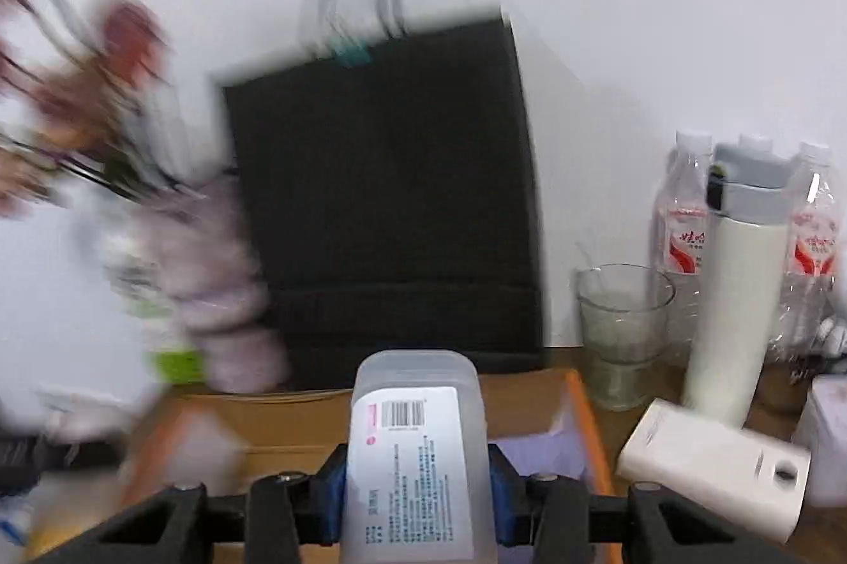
To drag a selection box from the center of the white thermos to the center of the power bank in top-origin pixel coordinates, would the y displacement be negative or positive?
Answer: Positive.
In OpenGL-style texture coordinates with v = 0 at the bottom of the image, which has the smaller v, the power bank or the white thermos?
Answer: The power bank.
